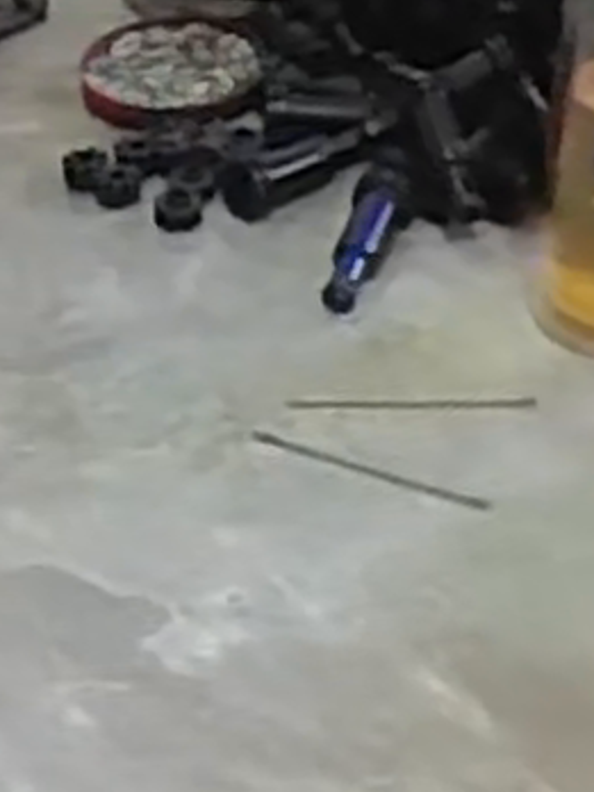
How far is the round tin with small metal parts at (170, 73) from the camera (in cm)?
76.1
